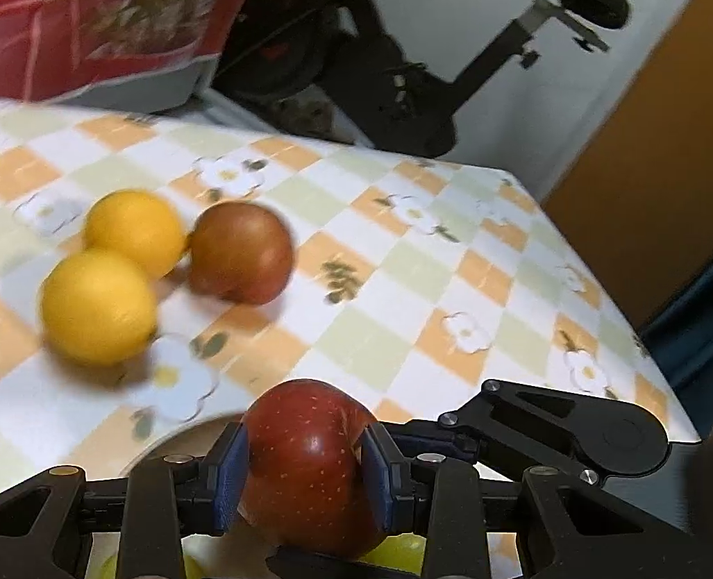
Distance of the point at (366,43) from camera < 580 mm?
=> nope
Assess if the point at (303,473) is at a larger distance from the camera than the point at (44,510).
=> yep
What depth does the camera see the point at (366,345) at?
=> It's about 347 mm away.
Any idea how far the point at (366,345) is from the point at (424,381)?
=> Around 46 mm.
